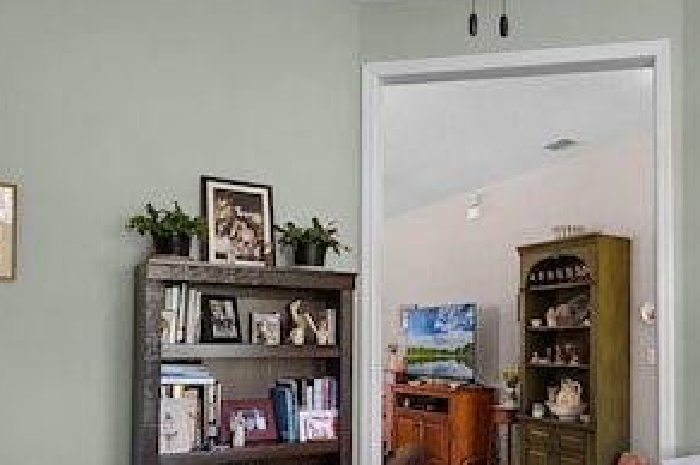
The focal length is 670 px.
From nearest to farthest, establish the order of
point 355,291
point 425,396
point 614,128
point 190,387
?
1. point 190,387
2. point 355,291
3. point 614,128
4. point 425,396

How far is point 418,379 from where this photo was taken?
23.8 feet

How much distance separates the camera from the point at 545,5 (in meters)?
3.21

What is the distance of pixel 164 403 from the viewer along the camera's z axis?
2635mm

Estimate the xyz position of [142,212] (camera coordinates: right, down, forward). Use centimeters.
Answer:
(-81, -6, 297)

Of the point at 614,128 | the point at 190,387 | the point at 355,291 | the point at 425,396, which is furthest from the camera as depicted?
the point at 425,396

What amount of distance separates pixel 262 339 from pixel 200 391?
349mm

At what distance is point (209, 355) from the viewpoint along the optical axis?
2.72m

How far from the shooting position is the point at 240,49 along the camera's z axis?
129 inches

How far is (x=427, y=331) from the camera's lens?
23.9 ft

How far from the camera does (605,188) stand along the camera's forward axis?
5532 millimetres

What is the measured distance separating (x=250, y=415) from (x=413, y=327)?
479cm

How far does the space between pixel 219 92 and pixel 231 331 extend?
1060mm

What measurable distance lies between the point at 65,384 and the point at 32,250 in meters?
0.52

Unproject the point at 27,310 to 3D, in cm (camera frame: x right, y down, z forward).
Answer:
(-117, 31, 272)

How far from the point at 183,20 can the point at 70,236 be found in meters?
1.04

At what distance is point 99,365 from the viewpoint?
2803mm

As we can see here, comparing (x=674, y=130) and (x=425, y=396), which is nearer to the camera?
(x=674, y=130)

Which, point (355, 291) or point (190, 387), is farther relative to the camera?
point (355, 291)

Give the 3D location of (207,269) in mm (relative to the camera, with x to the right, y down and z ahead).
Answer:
(-517, 159, 2688)

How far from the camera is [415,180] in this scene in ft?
22.3

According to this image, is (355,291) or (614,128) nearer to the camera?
(355,291)

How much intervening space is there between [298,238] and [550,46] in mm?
1457
